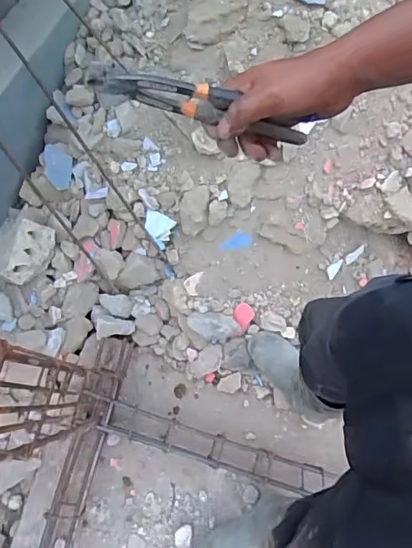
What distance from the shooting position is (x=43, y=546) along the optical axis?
3.739ft

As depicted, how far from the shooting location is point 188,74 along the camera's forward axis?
1.104m

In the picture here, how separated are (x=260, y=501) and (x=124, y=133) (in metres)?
0.952

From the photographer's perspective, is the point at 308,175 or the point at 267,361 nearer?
the point at 308,175

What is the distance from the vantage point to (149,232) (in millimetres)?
1197

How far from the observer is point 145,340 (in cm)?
128.4

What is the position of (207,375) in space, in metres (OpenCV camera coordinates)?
(0.002, 0.261, 1.269)

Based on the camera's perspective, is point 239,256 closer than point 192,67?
No

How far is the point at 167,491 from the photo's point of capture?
3.927 feet

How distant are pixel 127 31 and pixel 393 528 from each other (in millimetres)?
1121

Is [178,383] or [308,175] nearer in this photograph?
[308,175]

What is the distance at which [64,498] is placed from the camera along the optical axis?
117.1 cm

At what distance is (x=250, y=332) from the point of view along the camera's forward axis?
1257 mm

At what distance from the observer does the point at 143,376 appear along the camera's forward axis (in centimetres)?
124.9

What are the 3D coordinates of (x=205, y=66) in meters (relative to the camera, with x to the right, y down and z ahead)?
(-0.001, -0.482, 1.080)

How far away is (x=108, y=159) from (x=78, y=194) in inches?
5.03

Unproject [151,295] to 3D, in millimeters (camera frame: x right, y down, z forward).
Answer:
(-153, 57, 1321)

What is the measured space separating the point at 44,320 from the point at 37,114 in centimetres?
54.2

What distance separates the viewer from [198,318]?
1.214 meters

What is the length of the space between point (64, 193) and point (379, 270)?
84.7 cm

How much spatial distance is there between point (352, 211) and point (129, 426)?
0.741 meters
